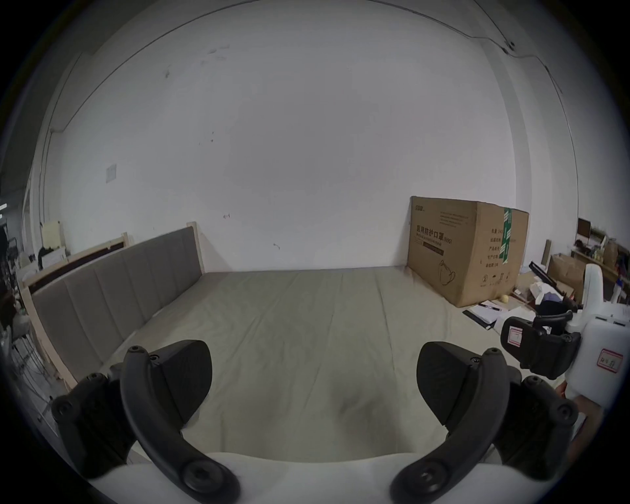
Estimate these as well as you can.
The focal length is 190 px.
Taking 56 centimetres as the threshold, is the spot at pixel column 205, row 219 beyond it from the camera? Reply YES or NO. YES
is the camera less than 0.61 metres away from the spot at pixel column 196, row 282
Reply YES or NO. NO
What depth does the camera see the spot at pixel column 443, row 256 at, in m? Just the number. 0.826
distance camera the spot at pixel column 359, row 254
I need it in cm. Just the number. 123.1
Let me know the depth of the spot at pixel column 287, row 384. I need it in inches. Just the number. 16.4
